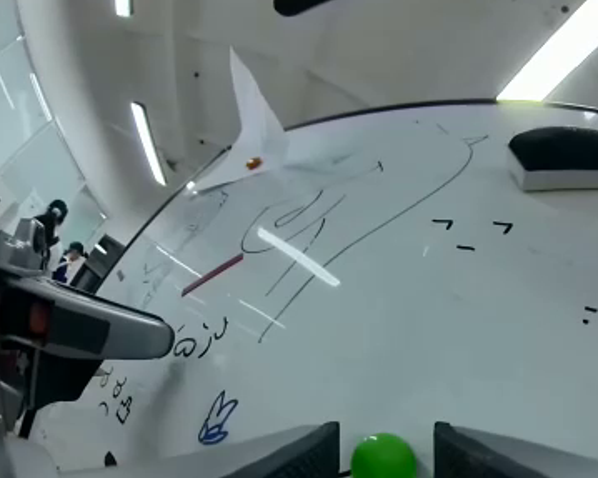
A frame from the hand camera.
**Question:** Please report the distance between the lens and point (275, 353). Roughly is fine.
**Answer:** 15cm

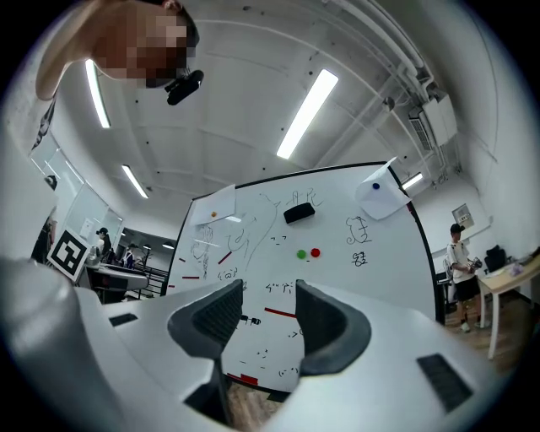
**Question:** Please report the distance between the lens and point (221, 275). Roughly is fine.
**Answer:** 48cm

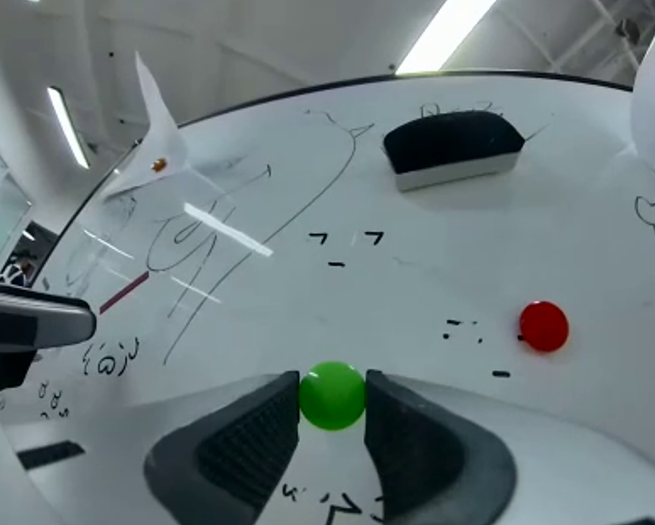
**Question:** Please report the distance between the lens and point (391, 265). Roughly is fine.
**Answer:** 17cm

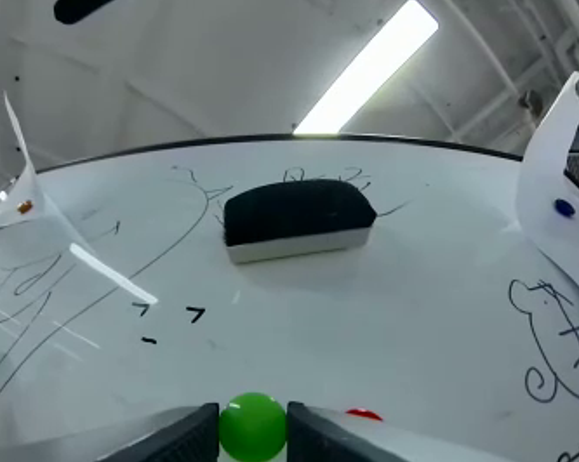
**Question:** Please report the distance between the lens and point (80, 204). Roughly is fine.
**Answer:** 30cm

